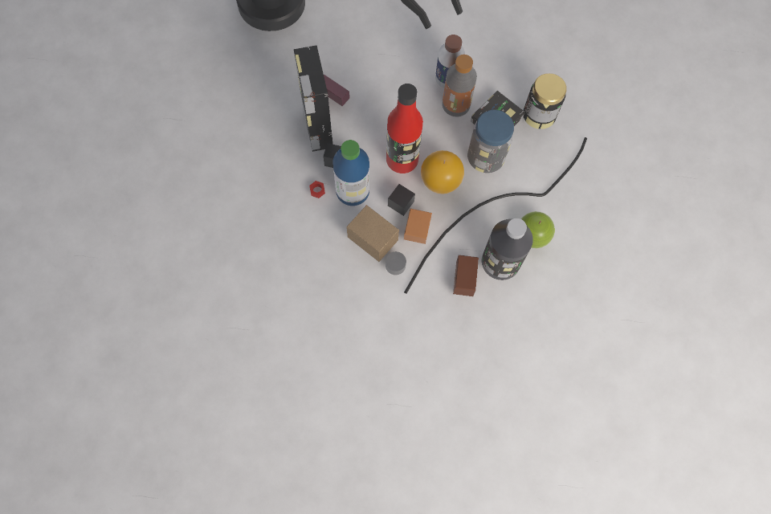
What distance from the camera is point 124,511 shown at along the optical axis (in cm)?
122.3

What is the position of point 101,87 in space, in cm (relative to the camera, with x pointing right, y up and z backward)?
(-53.9, 32.3, -147.9)

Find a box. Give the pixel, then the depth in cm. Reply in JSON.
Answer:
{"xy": [314, 96], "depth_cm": 126.5}

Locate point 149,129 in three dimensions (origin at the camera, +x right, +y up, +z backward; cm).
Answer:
(-43.9, 23.7, -145.0)

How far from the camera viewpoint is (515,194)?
141.1cm

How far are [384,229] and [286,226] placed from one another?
0.184 metres

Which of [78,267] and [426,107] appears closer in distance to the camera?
[78,267]

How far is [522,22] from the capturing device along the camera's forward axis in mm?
1543

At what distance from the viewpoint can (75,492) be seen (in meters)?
1.231

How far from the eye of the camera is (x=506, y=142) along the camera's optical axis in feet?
4.372

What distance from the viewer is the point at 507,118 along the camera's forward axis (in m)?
1.336

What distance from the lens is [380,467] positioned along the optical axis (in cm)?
125.1

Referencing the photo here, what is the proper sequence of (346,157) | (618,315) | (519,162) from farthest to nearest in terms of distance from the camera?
(519,162) → (618,315) → (346,157)

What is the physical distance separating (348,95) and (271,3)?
0.235m

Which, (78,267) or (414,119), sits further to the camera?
(78,267)

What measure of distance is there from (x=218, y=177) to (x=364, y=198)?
10.61 inches

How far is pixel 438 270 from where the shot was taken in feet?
4.480

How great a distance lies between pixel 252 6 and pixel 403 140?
1.478ft
